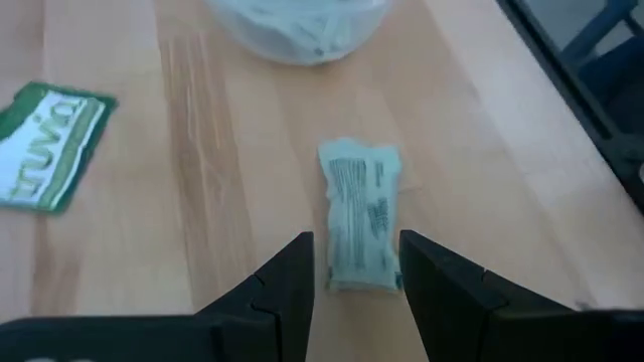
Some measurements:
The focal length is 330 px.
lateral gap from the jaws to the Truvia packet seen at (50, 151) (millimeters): 112 to the left
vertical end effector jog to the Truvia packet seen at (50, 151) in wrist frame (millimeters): 26 up
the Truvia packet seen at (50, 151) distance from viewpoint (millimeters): 120
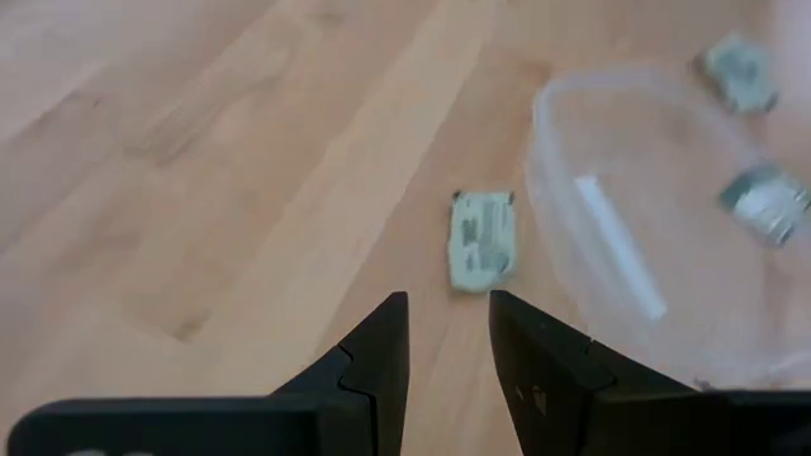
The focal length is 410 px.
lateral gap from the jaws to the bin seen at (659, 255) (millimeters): 118 to the right
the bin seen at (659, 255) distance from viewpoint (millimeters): 209
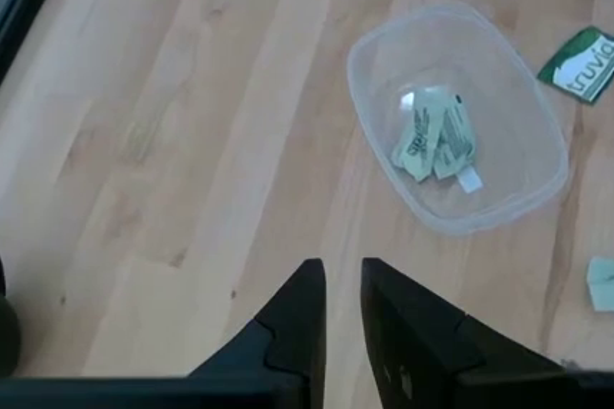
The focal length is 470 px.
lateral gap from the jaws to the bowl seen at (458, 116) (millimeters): 100 to the right
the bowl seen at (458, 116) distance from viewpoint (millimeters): 315
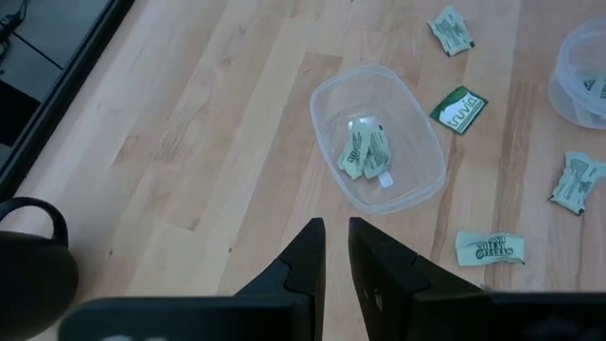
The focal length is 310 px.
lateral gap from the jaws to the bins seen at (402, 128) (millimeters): 94 to the right
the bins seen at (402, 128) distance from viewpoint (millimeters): 330
